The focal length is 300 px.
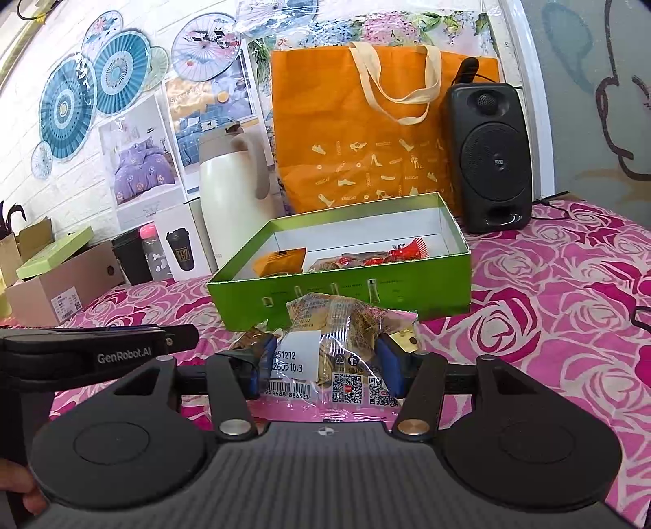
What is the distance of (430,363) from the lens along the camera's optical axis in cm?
8.4

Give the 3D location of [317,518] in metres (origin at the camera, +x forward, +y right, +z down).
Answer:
(0.034, -0.001, 0.038)

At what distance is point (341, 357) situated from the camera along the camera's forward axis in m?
0.112

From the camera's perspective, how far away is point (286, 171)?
456 millimetres

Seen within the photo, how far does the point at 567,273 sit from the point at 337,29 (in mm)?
515

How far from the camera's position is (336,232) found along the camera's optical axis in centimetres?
46.5

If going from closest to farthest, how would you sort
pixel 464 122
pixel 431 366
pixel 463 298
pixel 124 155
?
pixel 431 366
pixel 463 298
pixel 464 122
pixel 124 155

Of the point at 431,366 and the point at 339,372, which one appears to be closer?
the point at 431,366

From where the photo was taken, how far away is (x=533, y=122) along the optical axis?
42.4 centimetres

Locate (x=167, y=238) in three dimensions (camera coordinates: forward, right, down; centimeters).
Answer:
(51.2, -29.9, -4.9)

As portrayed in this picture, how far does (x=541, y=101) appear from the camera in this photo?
1.314 feet

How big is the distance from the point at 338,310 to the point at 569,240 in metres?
0.382

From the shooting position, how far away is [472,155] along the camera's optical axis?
361 mm

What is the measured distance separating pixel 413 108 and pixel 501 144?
0.142m

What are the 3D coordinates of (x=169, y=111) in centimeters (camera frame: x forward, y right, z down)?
(50.0, -32.0, -31.1)

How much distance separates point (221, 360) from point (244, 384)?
0.034 ft

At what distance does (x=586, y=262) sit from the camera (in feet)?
0.876

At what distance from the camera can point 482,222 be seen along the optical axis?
396mm

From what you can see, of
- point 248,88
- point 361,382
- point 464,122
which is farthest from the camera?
point 248,88

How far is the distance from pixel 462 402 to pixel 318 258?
1.092ft

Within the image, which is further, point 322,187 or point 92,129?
point 92,129

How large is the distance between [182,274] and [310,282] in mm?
367

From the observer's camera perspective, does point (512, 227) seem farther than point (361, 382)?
Yes
